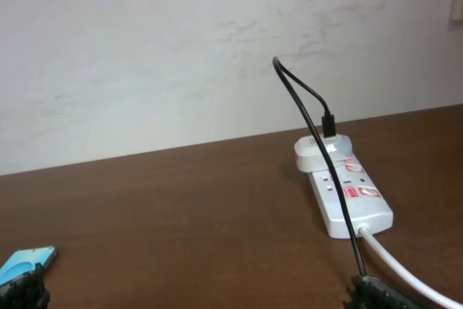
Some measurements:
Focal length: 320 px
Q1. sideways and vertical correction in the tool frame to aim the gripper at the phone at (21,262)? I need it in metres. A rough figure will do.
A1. Move 0.23 m to the left and 0.20 m down.

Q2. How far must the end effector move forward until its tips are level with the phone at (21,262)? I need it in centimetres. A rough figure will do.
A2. I'd say 25 cm.

